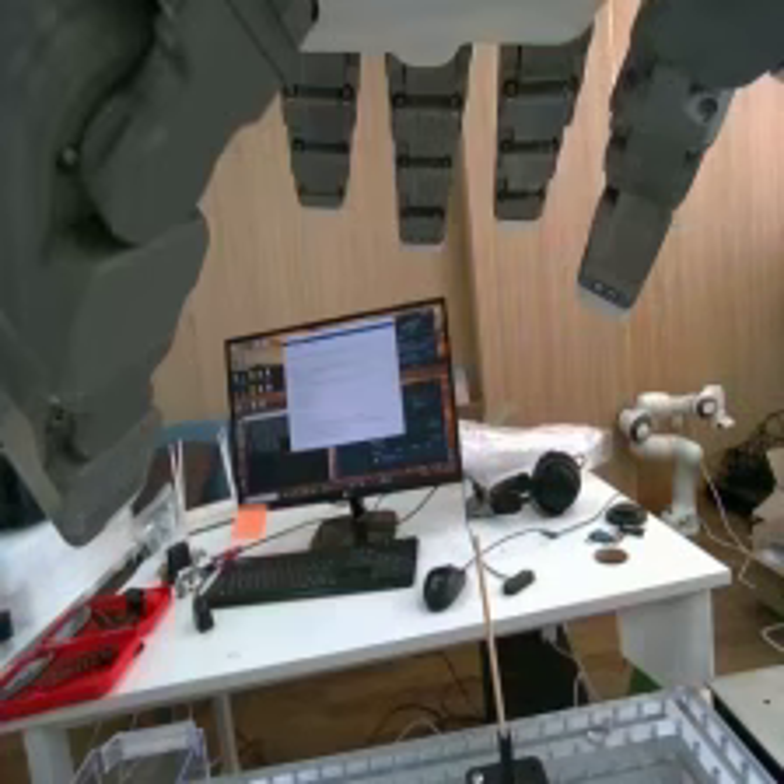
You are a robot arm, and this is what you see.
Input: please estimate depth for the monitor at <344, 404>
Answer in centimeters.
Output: 112.2 cm.
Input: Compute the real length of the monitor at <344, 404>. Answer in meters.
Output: 0.525 m.
